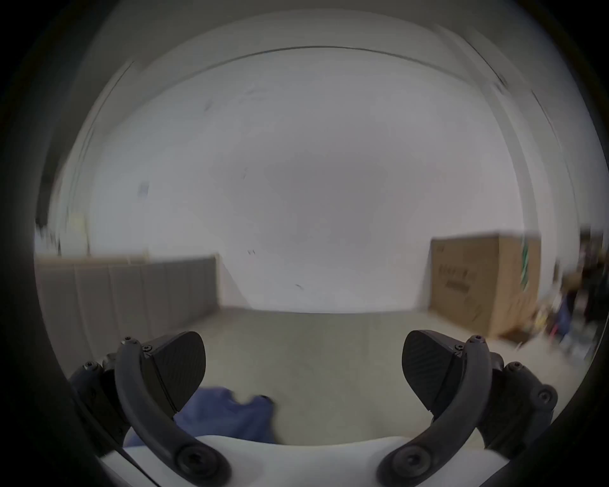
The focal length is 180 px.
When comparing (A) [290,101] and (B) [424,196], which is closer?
(B) [424,196]

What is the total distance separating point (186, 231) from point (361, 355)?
148.6cm

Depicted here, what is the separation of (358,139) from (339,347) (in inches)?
50.79

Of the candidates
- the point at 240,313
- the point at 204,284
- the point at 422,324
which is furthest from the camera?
the point at 240,313

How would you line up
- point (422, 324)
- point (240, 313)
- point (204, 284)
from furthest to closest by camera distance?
point (240, 313) → point (204, 284) → point (422, 324)

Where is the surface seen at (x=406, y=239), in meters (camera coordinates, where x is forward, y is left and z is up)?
(1.064, -0.669, 0.033)

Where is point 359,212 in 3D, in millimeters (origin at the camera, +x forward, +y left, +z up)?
(1111, -352, 205)

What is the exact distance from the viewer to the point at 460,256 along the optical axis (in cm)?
75.2

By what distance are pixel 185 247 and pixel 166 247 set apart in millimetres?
260

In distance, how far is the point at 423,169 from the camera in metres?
1.045

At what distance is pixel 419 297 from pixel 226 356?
1190 mm

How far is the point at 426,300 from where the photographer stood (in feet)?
3.371

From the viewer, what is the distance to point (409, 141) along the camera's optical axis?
1059 mm

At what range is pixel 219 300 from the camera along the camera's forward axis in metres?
1.156

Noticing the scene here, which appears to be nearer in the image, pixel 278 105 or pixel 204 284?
pixel 204 284

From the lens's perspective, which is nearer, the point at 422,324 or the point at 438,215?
the point at 422,324

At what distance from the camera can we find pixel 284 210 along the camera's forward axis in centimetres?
118.1

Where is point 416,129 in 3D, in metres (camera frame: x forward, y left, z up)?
(1.047, -0.872, 0.898)

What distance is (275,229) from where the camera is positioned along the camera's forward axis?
3.893 feet

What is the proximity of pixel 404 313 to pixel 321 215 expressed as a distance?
31.79 inches

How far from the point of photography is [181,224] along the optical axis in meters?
1.299

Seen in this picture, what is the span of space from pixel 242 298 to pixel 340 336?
757 mm

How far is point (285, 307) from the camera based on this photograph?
1163 millimetres
